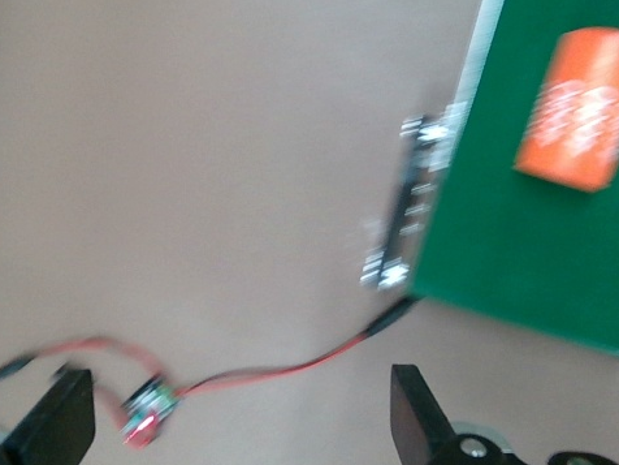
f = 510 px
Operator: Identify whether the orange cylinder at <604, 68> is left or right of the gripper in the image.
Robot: My answer: right.
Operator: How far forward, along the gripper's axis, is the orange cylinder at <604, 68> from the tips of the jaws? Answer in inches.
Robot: 5.0 inches ahead.
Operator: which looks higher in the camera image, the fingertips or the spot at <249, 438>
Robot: In the camera image, the fingertips appear higher than the spot at <249, 438>.
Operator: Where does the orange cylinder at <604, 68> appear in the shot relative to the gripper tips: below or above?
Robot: The orange cylinder at <604, 68> appears above the gripper tips in the shot.
